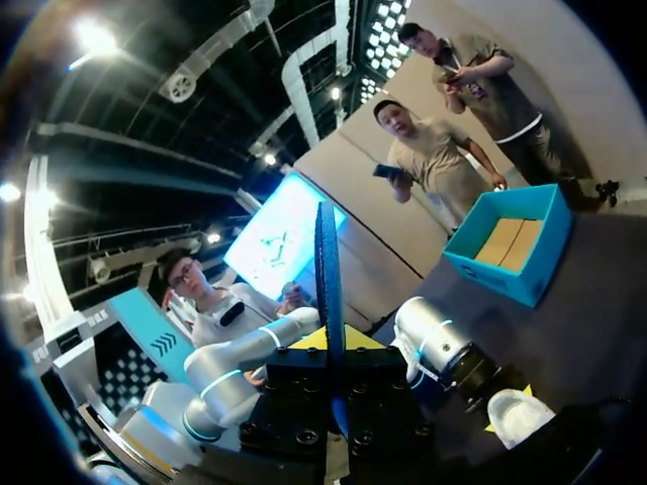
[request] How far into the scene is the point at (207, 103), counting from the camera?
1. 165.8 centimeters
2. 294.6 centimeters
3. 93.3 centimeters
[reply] 2. 294.6 centimeters
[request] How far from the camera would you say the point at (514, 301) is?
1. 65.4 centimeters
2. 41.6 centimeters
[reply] 2. 41.6 centimeters
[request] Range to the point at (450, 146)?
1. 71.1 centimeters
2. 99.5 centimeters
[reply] 2. 99.5 centimeters
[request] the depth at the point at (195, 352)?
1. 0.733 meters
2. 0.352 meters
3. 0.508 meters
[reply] 2. 0.352 meters
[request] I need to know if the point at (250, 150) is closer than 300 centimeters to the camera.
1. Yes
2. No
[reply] 2. No
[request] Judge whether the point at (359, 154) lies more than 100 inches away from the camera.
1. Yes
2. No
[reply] 2. No
